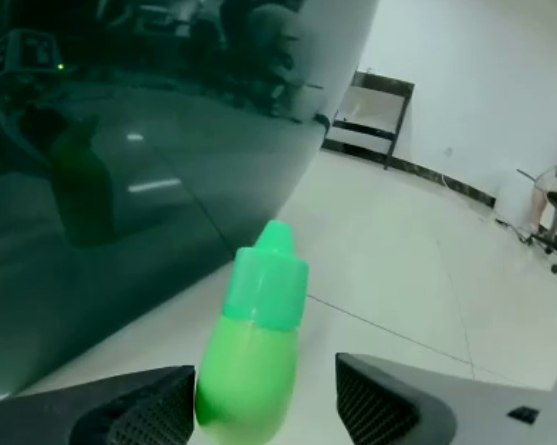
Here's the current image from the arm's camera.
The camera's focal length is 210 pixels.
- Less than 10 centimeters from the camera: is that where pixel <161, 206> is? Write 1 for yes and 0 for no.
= 0
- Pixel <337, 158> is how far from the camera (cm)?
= 192
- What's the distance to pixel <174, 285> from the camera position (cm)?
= 28
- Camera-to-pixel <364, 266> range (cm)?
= 45
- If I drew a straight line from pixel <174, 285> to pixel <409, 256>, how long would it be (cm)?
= 57
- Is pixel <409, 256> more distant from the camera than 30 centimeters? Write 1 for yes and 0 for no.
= 1
